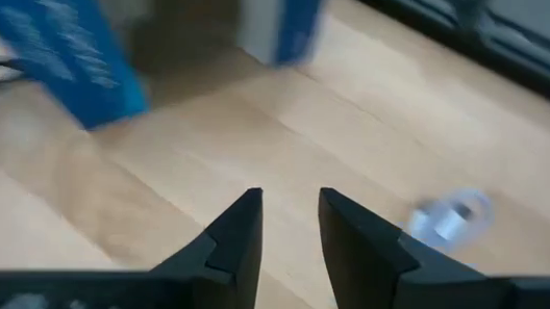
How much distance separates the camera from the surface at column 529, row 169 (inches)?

Approximately 10.3 inches.

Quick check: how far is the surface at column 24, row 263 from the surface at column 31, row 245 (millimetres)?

Roughly 11 millimetres.

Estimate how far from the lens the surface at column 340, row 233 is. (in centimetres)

About 8.8 centimetres from the camera.

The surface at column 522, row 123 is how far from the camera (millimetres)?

Roughly 277 millimetres from the viewpoint.

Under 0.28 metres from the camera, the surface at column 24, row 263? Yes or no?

yes

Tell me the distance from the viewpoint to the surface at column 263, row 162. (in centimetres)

Close to 24.1 centimetres.

